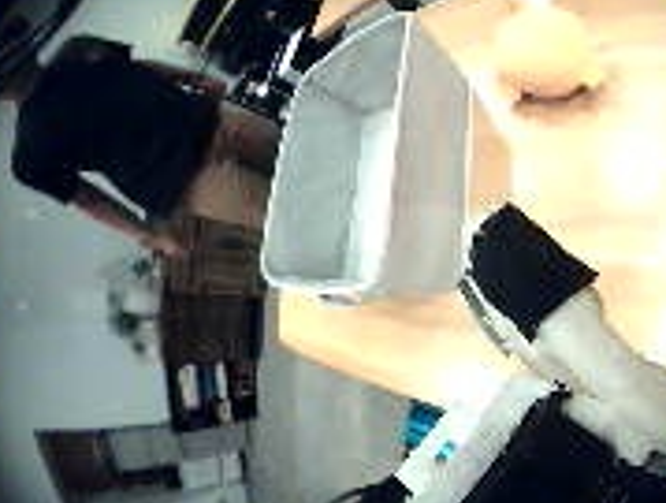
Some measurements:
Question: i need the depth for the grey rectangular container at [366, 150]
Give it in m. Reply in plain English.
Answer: The camera is separated from the grey rectangular container at [366, 150] by 0.510 meters.

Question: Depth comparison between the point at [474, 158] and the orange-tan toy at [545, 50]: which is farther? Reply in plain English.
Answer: When the point at [474, 158] and the orange-tan toy at [545, 50] are compared by camera distance, the farther is the point at [474, 158].

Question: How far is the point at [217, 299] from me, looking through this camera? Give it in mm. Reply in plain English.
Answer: The distance from the camera to the point at [217, 299] is 2325 millimeters.

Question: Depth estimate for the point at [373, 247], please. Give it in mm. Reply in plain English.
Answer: The depth of the point at [373, 247] is 458 millimeters.

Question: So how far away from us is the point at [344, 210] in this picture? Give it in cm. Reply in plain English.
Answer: The estimated depth of the point at [344, 210] from the camera is 49.9 centimeters.

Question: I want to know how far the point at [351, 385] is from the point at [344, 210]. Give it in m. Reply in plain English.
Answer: Straight-line distance, the point at [351, 385] to the point at [344, 210]: 1.352 meters.

